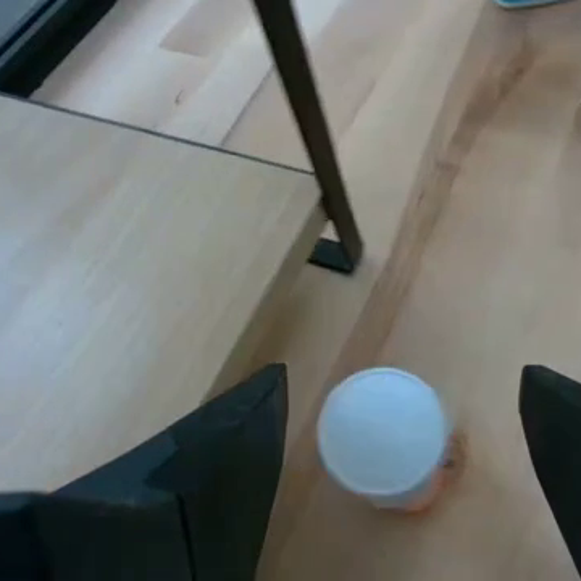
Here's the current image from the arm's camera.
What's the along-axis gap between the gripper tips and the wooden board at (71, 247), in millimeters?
roughly 60mm
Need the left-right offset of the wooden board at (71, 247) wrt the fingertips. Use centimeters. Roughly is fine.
10cm to the left
